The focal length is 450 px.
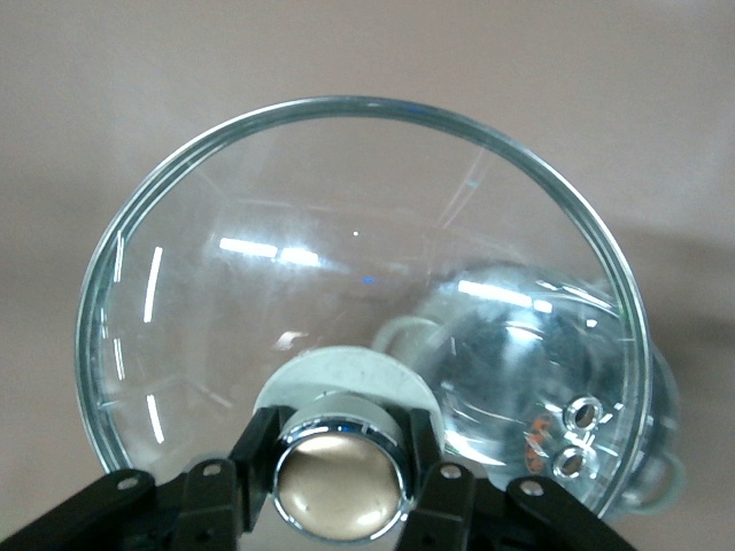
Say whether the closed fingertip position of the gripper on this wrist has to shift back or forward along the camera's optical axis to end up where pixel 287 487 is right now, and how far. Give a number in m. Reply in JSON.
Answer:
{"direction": "back", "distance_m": 0.033}

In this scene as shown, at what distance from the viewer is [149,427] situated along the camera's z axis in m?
0.213

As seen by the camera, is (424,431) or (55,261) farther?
(55,261)

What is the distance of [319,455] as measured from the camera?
0.428 feet

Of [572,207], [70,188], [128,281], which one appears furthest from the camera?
[70,188]

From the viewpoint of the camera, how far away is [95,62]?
0.472 m

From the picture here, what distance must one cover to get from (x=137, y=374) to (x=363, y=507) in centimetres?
13.5

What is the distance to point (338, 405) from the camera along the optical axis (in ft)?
0.454

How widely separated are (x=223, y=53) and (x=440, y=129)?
1.299 ft

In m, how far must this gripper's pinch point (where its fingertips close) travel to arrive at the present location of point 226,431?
0.097

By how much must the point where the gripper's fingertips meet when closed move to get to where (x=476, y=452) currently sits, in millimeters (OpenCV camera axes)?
(60, 20, 47)

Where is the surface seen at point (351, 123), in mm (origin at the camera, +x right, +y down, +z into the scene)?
(-17, -141, 397)

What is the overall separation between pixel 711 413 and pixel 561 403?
0.452m

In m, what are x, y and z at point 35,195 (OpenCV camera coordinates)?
(-0.380, -0.096, 0.499)

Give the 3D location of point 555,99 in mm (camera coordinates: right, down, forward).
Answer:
(192, -189, 462)

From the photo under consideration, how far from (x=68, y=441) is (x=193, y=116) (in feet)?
1.411

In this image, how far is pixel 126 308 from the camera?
0.198m

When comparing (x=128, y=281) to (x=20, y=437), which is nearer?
(x=128, y=281)

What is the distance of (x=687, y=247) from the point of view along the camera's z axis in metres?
0.481

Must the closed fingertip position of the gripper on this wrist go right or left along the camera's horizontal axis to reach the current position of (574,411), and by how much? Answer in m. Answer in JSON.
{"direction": "right", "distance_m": 0.100}

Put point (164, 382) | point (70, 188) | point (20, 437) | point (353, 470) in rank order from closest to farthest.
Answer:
point (353, 470)
point (164, 382)
point (70, 188)
point (20, 437)

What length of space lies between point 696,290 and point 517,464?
41.7cm

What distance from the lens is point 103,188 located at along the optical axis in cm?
49.5

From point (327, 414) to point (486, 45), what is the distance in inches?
17.67

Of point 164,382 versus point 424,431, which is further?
point 164,382

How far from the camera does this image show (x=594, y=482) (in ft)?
0.629

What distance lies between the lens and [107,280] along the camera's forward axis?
0.183m
